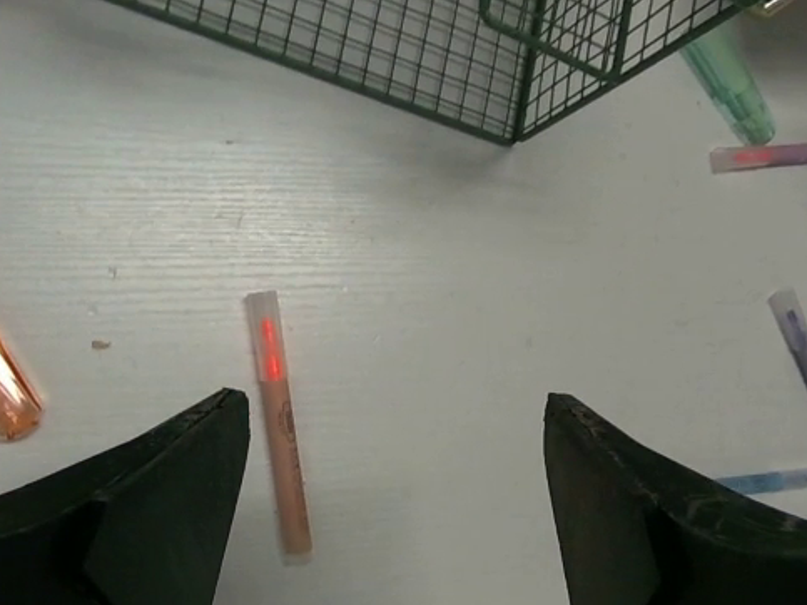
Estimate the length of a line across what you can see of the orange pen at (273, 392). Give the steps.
Actual size ≈ 11.6 cm
Endpoints: (260, 293), (297, 557)
Apparent size = √((297 − 260)² + (557 − 293)²) = 267 px
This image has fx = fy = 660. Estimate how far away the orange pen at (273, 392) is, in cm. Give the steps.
Depth = focal length × actual size ÷ apparent size = 660 × 11.6 ÷ 267 = 28.7 cm
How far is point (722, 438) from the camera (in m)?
0.39
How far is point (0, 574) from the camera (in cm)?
6.2
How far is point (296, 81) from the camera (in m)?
0.30
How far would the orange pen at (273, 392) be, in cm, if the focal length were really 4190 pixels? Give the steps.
Depth = focal length × actual size ÷ apparent size = 4190 × 11.6 ÷ 267 = 182.0 cm
